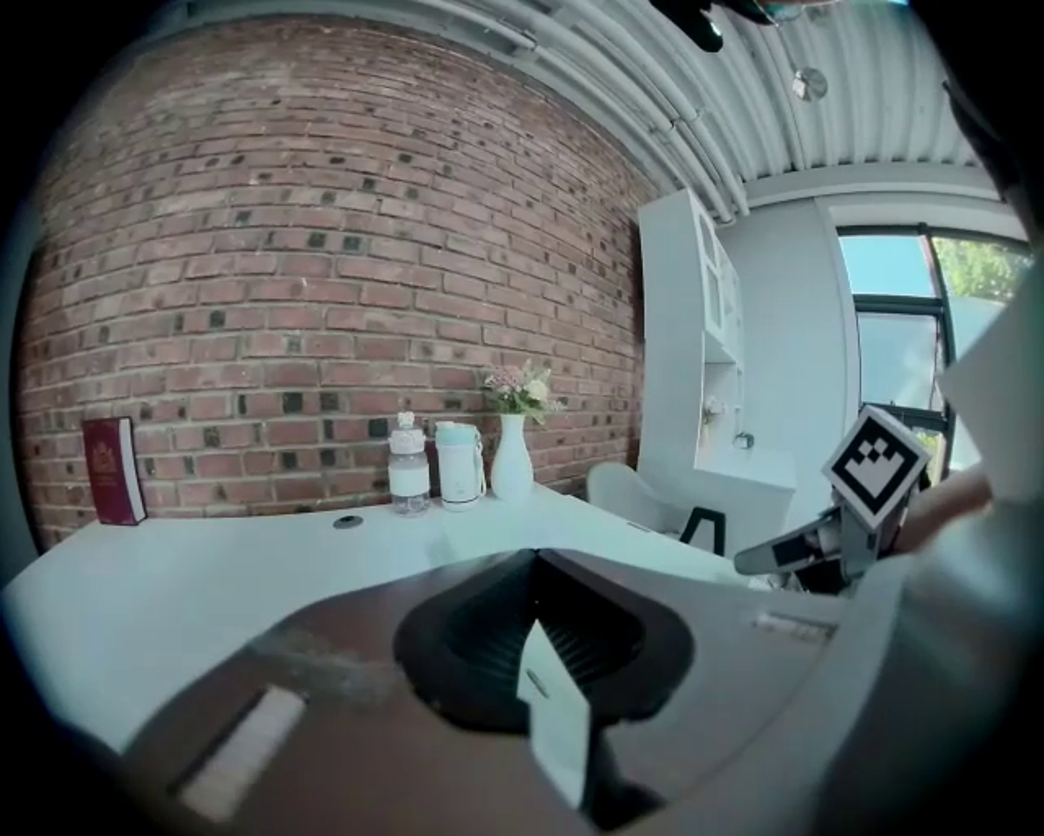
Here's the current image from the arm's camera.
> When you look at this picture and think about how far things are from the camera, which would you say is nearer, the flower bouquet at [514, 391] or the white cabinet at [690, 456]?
flower bouquet
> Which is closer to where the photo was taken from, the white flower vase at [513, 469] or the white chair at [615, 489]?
white flower vase
